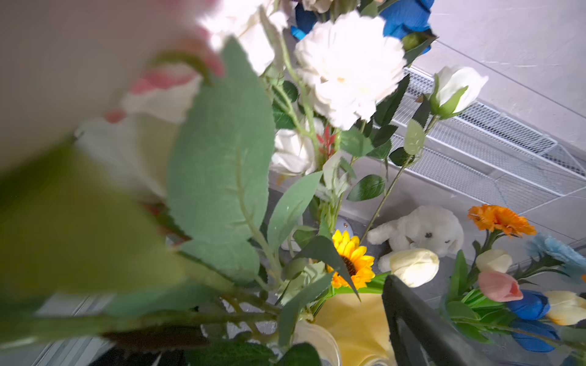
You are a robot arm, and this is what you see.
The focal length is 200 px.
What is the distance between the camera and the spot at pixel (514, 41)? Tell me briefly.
The spot at pixel (514, 41) sits 35.4 centimetres from the camera.
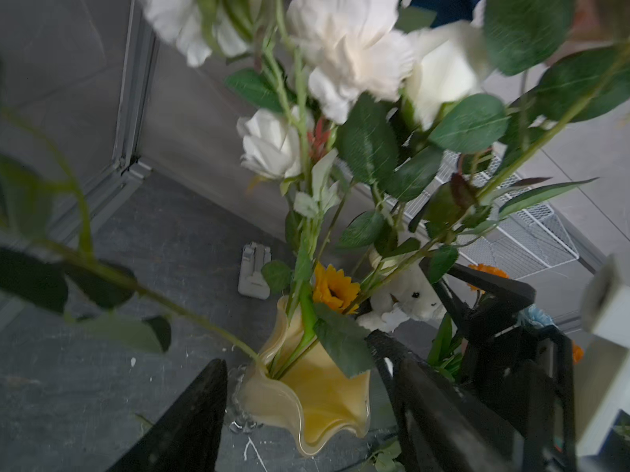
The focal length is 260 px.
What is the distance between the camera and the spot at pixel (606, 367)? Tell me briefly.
The spot at pixel (606, 367) sits 13.6 centimetres from the camera.
